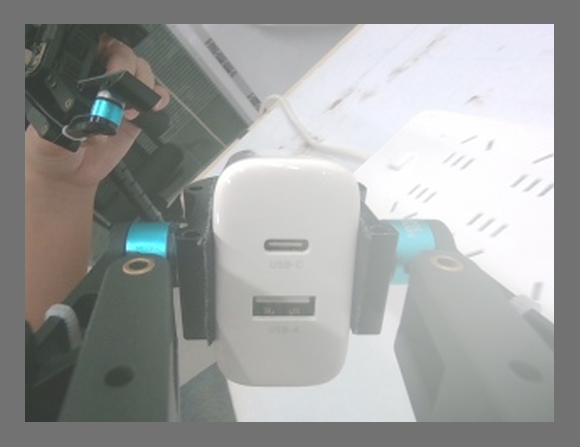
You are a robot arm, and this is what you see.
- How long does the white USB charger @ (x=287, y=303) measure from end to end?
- 57 mm
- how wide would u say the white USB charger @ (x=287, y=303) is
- 32 mm
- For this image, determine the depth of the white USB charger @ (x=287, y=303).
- 89 mm
